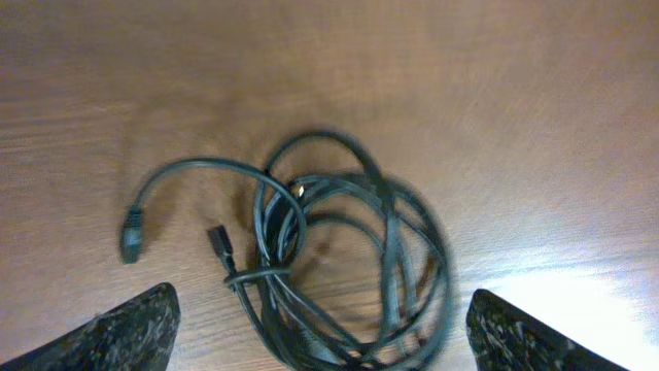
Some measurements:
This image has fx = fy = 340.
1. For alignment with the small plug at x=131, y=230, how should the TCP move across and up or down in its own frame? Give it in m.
Left by 0.126 m and down by 0.046 m.
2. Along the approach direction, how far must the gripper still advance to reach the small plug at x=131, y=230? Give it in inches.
4.2 in.
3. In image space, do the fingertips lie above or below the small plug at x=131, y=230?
Below.
